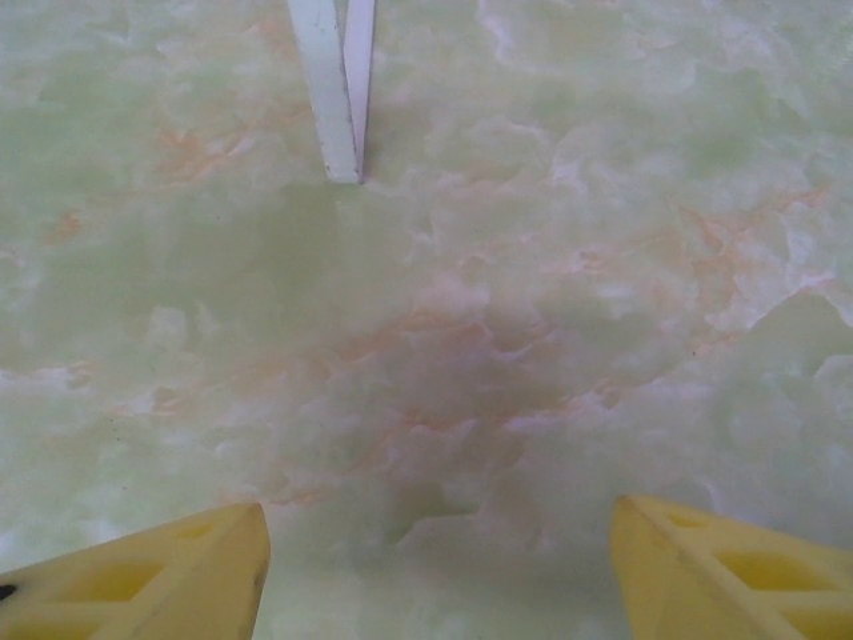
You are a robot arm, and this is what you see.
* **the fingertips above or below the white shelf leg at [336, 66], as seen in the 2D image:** Below.
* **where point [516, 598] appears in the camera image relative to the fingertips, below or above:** Below.
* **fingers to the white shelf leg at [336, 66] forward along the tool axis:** 8.9 centimetres.
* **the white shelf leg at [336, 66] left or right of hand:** Left.
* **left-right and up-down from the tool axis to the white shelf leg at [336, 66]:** Left by 2.8 centimetres, then up by 7.6 centimetres.
